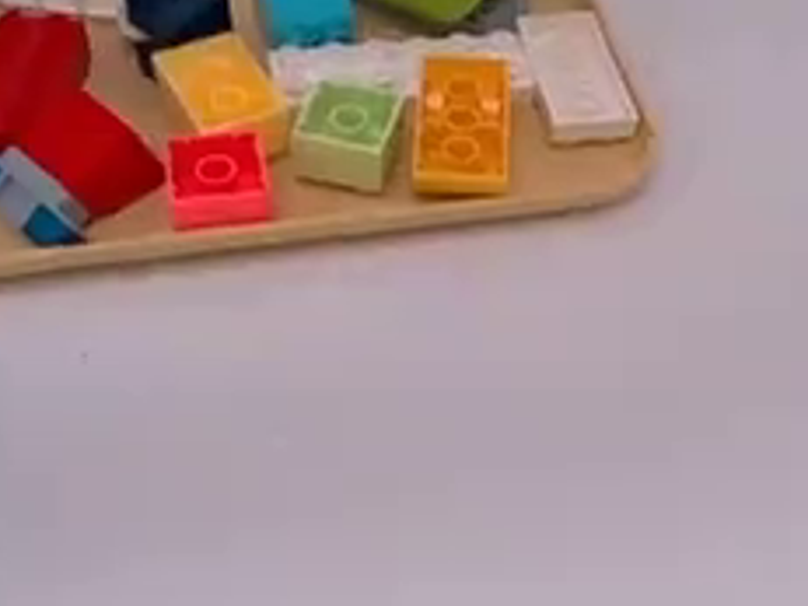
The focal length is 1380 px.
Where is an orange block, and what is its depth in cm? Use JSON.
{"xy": [459, 145], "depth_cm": 47.4}
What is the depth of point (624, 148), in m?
0.507
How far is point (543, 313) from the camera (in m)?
0.454
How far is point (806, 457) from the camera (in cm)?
42.1
